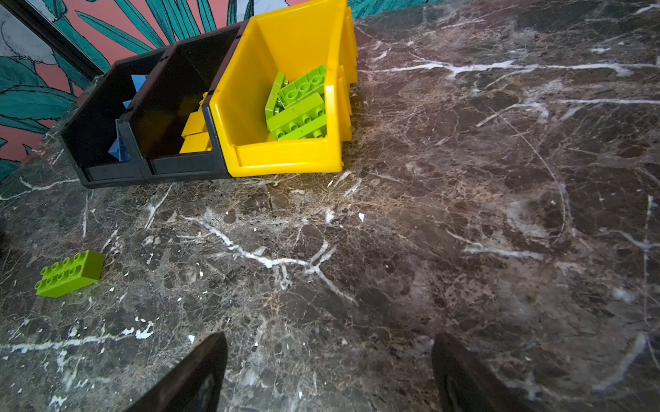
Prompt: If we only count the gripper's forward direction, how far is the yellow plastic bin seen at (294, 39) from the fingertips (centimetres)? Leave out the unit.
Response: 27.7

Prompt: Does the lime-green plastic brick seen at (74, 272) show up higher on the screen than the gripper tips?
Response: Yes

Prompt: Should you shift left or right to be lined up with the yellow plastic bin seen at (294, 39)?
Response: left

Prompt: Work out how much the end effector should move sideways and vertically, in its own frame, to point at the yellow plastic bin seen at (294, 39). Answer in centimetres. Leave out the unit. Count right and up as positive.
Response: [-3.6, 13.8]

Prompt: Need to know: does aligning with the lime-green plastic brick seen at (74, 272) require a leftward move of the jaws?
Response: Yes

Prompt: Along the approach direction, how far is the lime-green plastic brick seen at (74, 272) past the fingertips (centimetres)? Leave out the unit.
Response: 14.2

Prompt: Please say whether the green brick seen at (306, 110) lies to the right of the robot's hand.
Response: No

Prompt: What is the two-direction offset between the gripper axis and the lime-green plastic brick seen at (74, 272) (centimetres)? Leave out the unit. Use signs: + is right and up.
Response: [-27.9, -8.2]

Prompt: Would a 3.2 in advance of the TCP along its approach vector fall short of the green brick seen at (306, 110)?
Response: Yes

